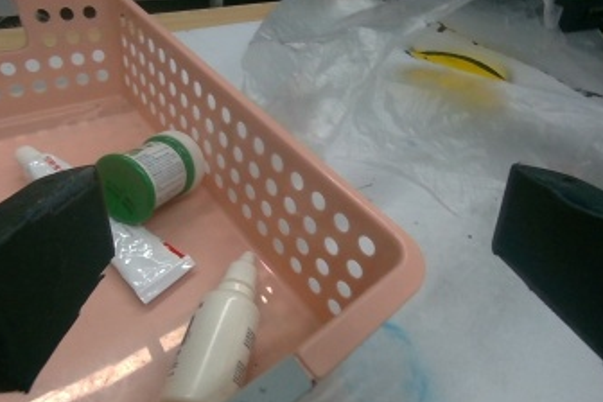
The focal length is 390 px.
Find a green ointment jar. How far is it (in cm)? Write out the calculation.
Position in the image: (149, 174)
Opposite edges: (141, 148), (163, 203)
Span in the image = sqrt((163 - 141)^2 + (203 - 148)^2) = 59 px
Physical span ≈ 3.2 cm
Depth = focal length * physical span / span in the image = 390 * 3.2 / 59 = 21.2 cm
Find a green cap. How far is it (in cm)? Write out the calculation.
Position in the image: (126, 180)
Opposite edges: (119, 155), (136, 223)
Span in the image = sqrt((136 - 119)^2 + (223 - 155)^2) = 70 px
Physical span ≈ 3.7 cm
Depth = focal length * physical span / span in the image = 390 * 3.7 / 70 = 20.6 cm
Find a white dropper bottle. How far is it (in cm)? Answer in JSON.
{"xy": [205, 377], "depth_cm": 15.0}
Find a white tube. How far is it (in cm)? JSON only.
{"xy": [149, 262], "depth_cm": 20.5}
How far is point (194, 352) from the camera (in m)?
0.158
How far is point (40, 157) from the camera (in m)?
0.230
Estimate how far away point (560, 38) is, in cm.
27.3
